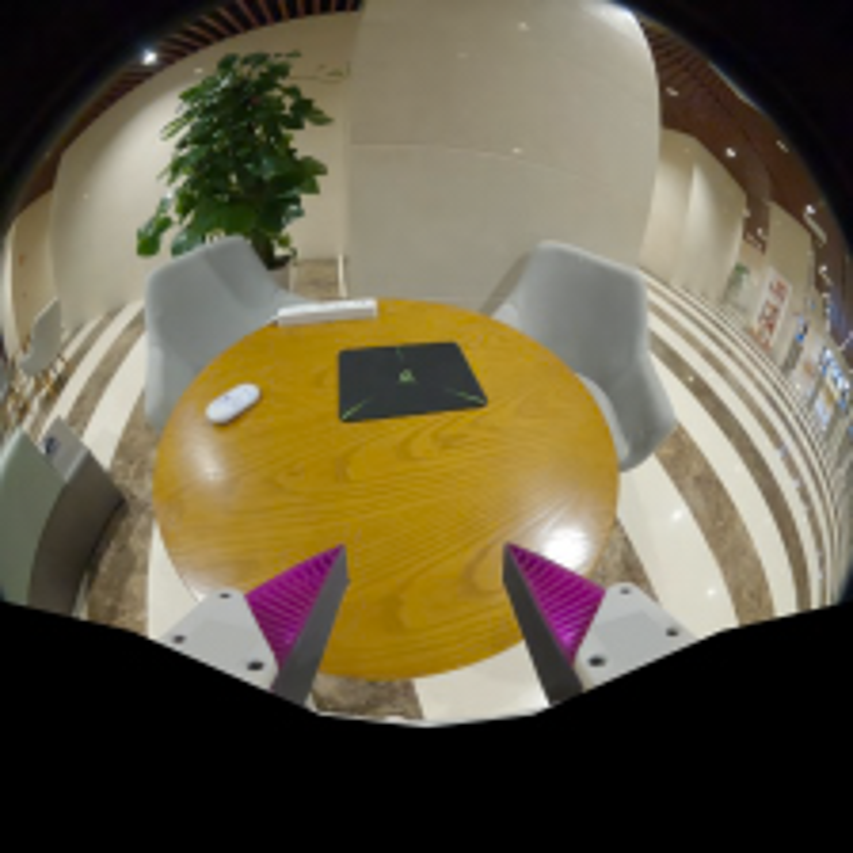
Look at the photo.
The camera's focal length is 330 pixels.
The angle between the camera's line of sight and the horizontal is 45 degrees.
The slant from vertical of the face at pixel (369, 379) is 89 degrees.
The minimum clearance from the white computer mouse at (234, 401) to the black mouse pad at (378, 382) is 14.5 cm.
